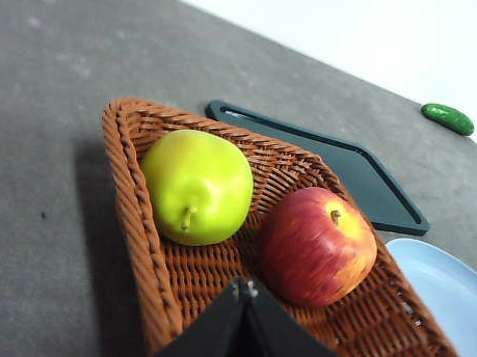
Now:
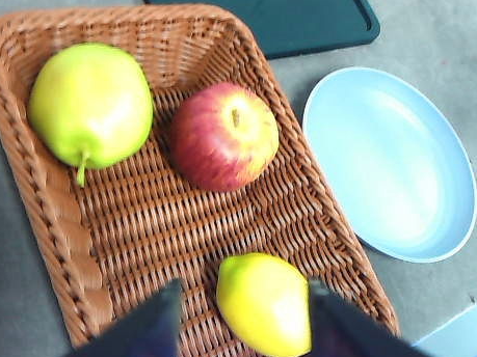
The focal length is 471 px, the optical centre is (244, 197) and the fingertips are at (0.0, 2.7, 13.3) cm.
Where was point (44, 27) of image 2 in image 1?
[161, 116]
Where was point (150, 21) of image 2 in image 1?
[248, 141]
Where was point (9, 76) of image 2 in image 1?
[127, 138]
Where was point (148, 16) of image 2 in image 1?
[246, 136]
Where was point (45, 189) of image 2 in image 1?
[152, 220]
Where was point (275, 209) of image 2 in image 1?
[367, 340]
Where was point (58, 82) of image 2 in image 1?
[177, 143]
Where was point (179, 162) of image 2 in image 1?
[269, 259]
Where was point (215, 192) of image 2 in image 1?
[296, 307]
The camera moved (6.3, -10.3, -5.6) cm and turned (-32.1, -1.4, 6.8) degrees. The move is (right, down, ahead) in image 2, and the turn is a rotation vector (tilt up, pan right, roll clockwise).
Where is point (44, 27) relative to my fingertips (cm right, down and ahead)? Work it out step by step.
In image 1: (161, 116)
Lens distortion: small
Corrected for the turn = (161, 116) rotated by (32.1, 1.4, -6.8) degrees = (118, -207)
Disparity in y = -207 - 27 = -234 px
Pixels from centre = -207 - 197 = -404 px
Depth = (focal length * move down - pixels from centre * move ahead) / disparity = (471 * (-10.3) - (-404) * (-5.6)) / (-234) = (-4851.3 - 2262.4) / (-234) = -7113.7 / (-234) = 30.4 cm
Right of the camera = (x - centre x) * depth / focal length = (44 - 244) * 30.4 / 471 = -12.9 cm
Down from the camera = (y - centre y) * depth / focal length = (27 - 197) * 30.4 / 471 = -11.0 cm
Offset = (right, down, depth) - fingertips = (-12.9, -11.0, 30.4) - (0.0, 2.7, 13.3) = (-12.9, -13.7, 17.1) cm
Between the fingers? no
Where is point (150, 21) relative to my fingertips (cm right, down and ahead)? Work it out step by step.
In image 1: (248, 141)
Lens distortion: small
Corrected for the turn = (248, 141) rotated by (32.1, 1.4, -6.8) degrees = (235, -183)
Disparity in y = -183 - 21 = -204 px
Pixels from centre = -183 - 197 = -380 px
Depth = (focal length * move down - pixels from centre * move ahead) / disparity = (471 * (-10.3) - (-380) * (-5.6)) / (-204) = (-4851.3 - 2128) / (-204) = -6979.3 / (-204) = 34.2 cm
Right of the camera = (x - centre x) * depth / focal length = (150 - 244) * 34.2 / 471 = -6.8 cm
Down from the camera = (y - centre y) * depth / focal length = (21 - 197) * 34.2 / 471 = -12.8 cm
Offset = (right, down, depth) - fingertips = (-6.8, -12.8, 34.2) - (0.0, 2.7, 13.3) = (-6.8, -15.5, 20.9) cm
Between the fingers? no
